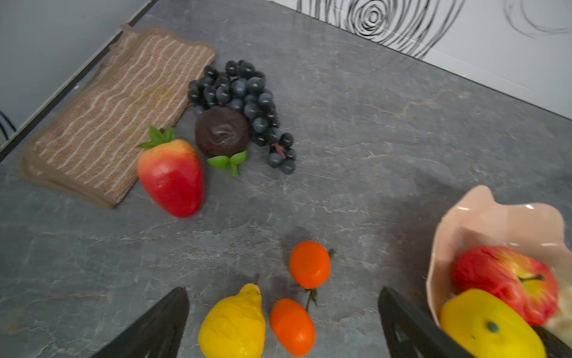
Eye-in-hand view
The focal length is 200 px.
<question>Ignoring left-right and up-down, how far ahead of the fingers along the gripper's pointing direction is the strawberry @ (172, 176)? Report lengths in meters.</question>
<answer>0.114 m in the pointing direction.</answer>
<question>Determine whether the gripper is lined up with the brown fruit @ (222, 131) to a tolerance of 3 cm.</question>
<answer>no</answer>
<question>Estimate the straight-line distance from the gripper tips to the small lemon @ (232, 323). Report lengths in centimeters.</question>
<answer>Close to 8.7 cm.</answer>
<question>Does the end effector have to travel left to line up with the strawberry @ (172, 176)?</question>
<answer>yes</answer>
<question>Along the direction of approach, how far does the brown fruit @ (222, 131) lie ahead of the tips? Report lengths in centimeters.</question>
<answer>14.9 cm forward.</answer>
